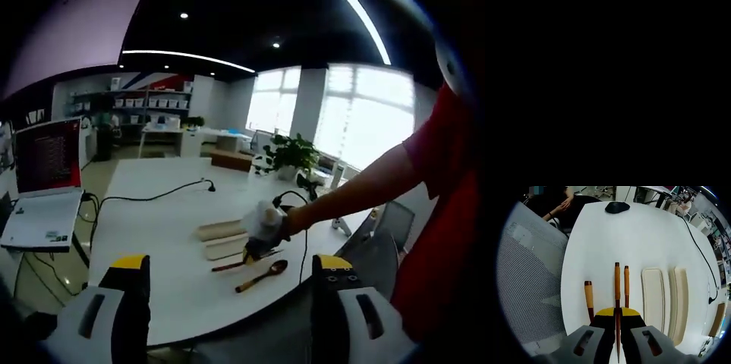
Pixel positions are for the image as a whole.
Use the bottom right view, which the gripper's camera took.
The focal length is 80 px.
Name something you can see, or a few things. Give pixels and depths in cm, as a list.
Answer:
- spoon handle (589, 297): 14.3 cm

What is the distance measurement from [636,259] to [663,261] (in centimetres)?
7.7

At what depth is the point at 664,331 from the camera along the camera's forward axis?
0.130m

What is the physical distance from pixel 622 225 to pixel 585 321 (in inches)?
10.58

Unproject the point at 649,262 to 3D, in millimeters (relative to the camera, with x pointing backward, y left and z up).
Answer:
(-177, -80, 24)

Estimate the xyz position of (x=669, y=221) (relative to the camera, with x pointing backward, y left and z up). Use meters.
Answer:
(-0.244, -0.248, 0.243)

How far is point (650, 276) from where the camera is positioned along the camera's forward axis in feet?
0.546

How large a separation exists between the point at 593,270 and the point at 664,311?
0.192m

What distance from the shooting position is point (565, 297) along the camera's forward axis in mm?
145

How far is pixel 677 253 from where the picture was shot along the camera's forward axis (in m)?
0.193

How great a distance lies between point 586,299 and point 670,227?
1.285 ft

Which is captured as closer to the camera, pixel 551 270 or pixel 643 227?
pixel 551 270

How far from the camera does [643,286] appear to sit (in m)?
0.160

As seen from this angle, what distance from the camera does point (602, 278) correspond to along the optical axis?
0.162 metres

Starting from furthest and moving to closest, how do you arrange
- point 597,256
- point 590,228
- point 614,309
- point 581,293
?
1. point 590,228
2. point 597,256
3. point 581,293
4. point 614,309

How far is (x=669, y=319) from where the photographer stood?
0.139 metres

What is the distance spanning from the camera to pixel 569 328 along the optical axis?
12.5 cm

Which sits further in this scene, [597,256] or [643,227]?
[643,227]
